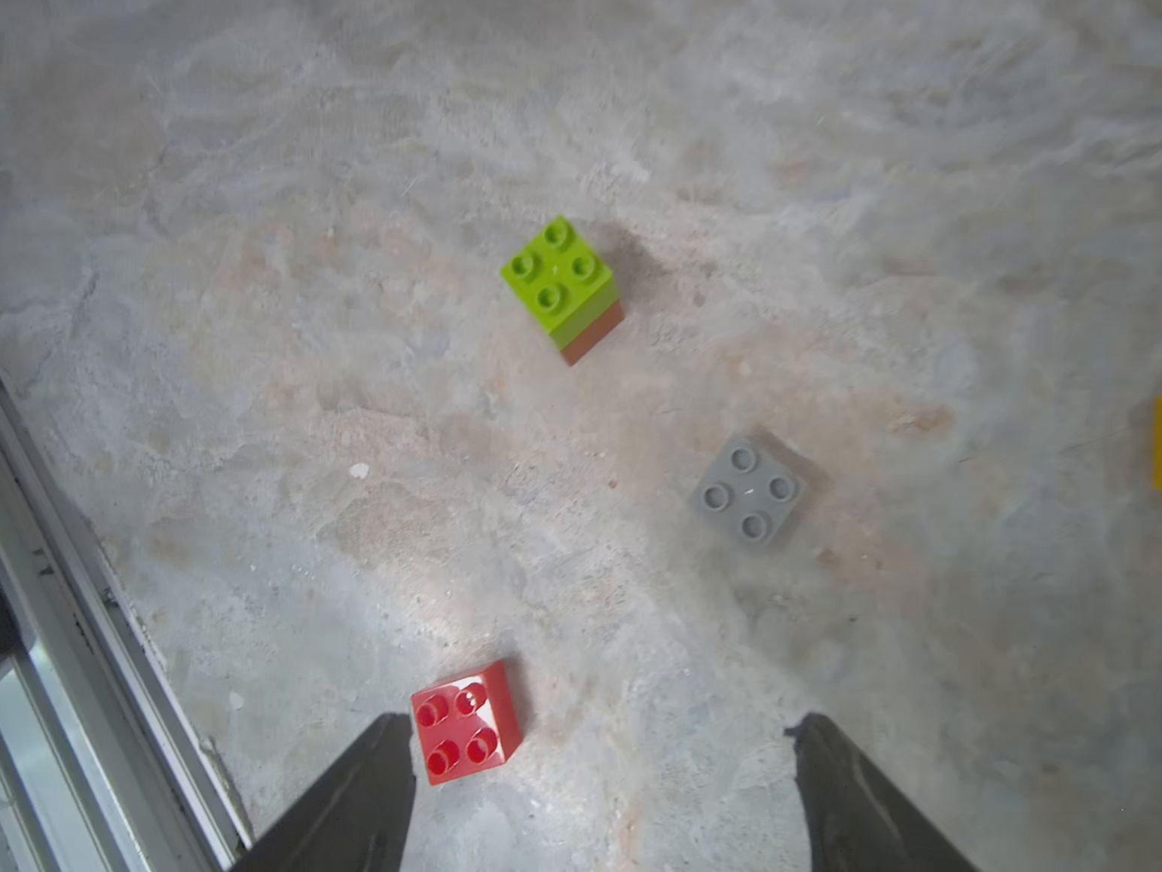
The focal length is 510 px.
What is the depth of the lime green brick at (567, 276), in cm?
18.4
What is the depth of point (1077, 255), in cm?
19.8
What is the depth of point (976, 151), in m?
0.211
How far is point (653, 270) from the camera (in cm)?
22.7
